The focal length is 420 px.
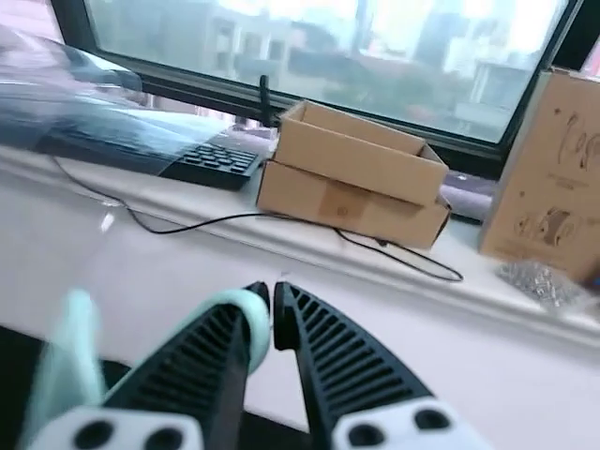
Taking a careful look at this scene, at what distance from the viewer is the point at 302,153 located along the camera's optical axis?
0.401m

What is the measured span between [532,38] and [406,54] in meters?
0.197

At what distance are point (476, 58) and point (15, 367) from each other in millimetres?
836

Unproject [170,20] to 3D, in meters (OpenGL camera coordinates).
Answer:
(-0.256, 0.374, -0.774)

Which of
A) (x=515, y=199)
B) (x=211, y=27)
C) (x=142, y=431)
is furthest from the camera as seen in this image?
(x=211, y=27)

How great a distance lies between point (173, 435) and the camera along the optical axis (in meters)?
0.073

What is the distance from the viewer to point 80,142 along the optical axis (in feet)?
1.725

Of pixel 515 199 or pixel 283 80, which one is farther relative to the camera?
pixel 283 80

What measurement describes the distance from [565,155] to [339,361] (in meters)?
0.485

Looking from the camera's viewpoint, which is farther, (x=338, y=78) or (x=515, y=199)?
(x=338, y=78)

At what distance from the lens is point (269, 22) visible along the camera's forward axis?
74.2 centimetres

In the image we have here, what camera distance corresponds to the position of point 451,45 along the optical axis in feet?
2.325

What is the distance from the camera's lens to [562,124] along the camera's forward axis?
0.463 metres

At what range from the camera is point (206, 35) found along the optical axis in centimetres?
77.3

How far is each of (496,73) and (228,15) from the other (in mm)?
474

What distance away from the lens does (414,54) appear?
2.383 ft

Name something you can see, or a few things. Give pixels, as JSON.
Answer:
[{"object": "zipper cord", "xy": [258, 319]}]

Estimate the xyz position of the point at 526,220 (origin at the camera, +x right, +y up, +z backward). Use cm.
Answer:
(26.4, 0.6, -52.0)
